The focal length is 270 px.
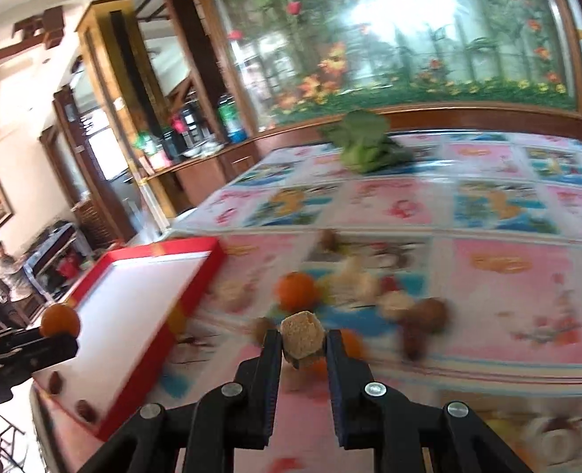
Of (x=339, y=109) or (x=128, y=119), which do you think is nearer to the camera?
(x=339, y=109)

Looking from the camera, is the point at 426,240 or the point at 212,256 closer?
the point at 426,240

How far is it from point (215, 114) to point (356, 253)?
1519 millimetres

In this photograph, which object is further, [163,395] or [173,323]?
[173,323]

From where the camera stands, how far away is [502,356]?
0.116 m

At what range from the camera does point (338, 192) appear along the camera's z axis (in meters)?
0.382

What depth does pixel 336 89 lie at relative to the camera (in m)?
1.176

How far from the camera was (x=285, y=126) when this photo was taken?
1366 millimetres

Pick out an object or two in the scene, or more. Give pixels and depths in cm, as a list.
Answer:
- tray [147, 291]: 30.8 cm
- table [506, 277]: 16.2 cm
- small tan lumpy fruit [300, 333]: 10.1 cm

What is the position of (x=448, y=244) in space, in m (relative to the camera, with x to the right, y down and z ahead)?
(0.141, 0.004, 0.218)

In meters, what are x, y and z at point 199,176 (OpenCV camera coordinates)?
(-0.563, -0.376, 1.598)

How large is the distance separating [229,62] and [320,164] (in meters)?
1.194

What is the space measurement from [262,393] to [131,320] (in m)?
0.267

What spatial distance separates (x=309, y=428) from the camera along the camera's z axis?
0.413ft

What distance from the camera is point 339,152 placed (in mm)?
549

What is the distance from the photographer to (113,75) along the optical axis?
1.490 metres

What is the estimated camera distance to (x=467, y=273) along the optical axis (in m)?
0.182

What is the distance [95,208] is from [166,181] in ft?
6.727
